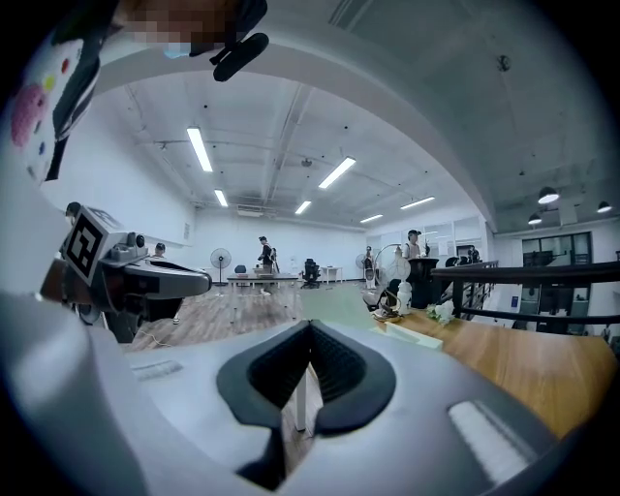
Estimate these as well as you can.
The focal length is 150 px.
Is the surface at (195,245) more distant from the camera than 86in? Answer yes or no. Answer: Yes.
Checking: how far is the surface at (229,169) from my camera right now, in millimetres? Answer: 3321mm.
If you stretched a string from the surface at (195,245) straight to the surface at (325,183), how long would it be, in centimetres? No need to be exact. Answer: 527cm.
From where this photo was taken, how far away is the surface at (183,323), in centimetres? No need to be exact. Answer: 173cm.
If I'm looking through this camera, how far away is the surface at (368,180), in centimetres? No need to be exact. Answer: 425cm.
